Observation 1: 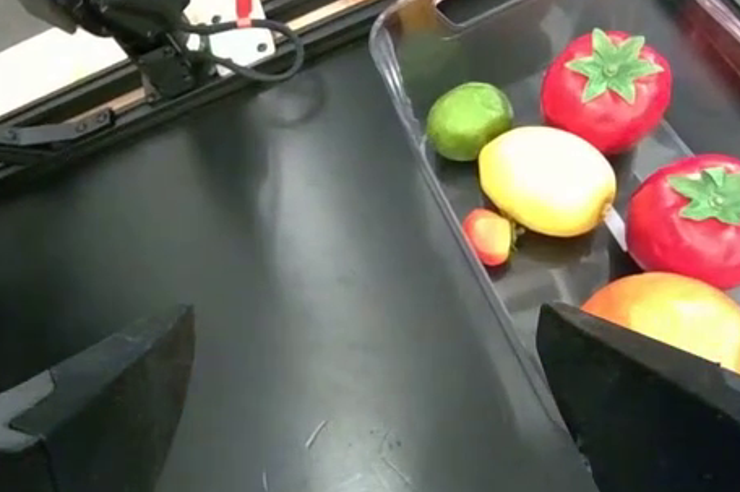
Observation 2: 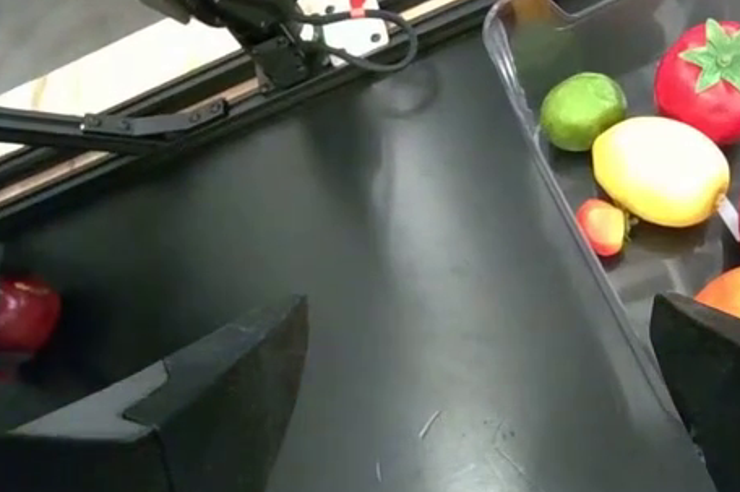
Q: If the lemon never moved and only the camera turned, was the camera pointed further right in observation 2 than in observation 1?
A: No.
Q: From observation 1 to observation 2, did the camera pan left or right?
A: Left.
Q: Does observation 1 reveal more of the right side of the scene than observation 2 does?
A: Yes.
